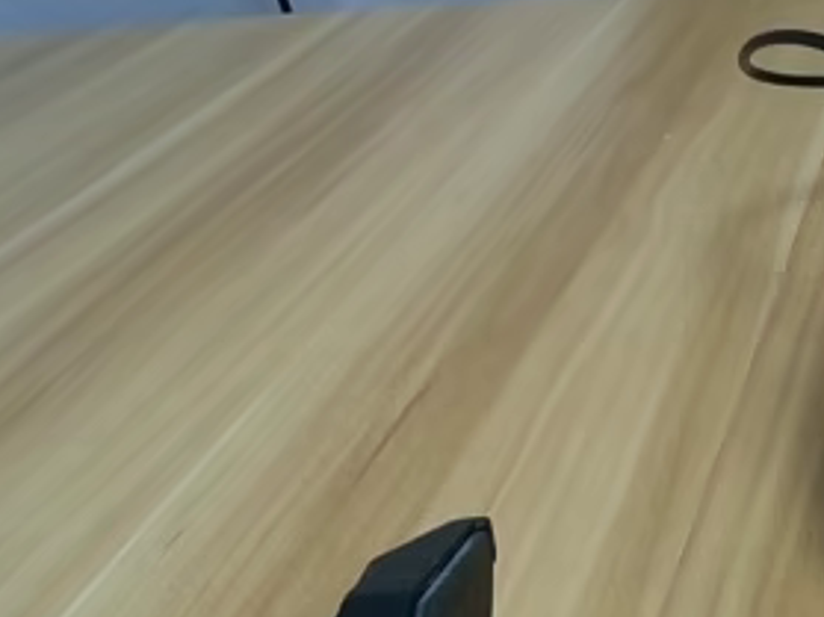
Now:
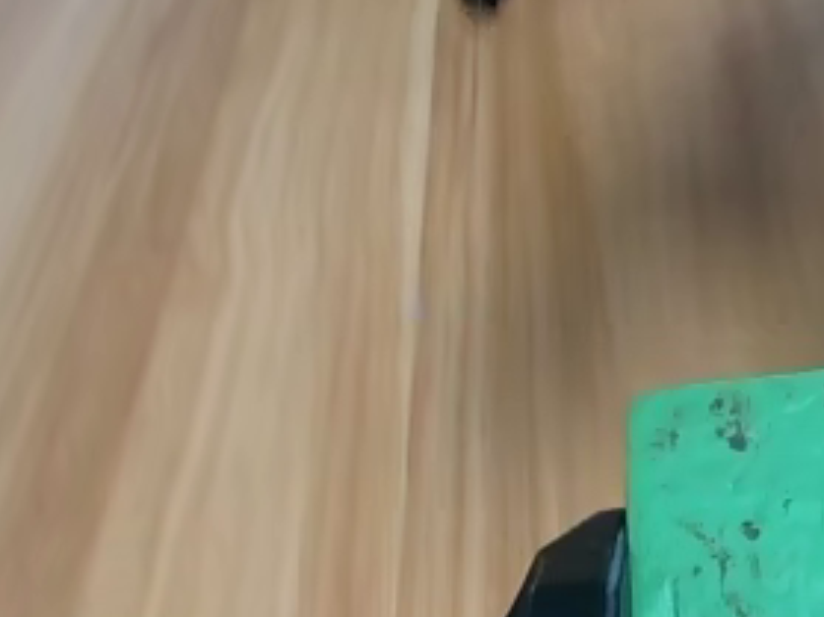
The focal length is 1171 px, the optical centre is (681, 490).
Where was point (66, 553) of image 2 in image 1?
[495, 366]
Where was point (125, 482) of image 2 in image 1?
[546, 334]
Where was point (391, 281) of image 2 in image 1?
[767, 254]
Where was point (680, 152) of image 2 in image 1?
out of view
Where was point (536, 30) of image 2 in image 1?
out of view
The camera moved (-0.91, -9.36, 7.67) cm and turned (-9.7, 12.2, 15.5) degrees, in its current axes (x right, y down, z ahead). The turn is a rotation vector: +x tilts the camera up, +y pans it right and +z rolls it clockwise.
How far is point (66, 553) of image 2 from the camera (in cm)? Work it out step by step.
Match in image 1: (495, 366)
Lens distortion: small
Without the rotation = (495, 366) rotated by (9.7, -12.2, -15.5) degrees = (161, 243)
Disparity in y = 243 - 553 = -310 px
Pixels from centre = 243 - 490 = -247 px
Depth = (focal length * move down - pixels from centre * move ahead) / disparity = (1171 * (-9.36) - (-247) * 7.67) / (-310) = (-10960.56 - (-1894.49)) / (-310) = -9066.07 / (-310) = 29.2 cm
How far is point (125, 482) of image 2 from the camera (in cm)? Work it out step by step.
Match in image 1: (546, 334)
Lens distortion: small
Without the rotation = (546, 334) rotated by (9.7, -12.2, -15.5) degrees = (206, 195)
Disparity in y = 195 - 482 = -287 px
Pixels from centre = 195 - 490 = -295 px
Depth = (focal length * move down - pixels from centre * move ahead) / disparity = (1171 * (-9.36) - (-295) * 7.67) / (-287) = (-10960.56 - (-2262.65)) / (-287) = -8697.91 / (-287) = 30.3 cm
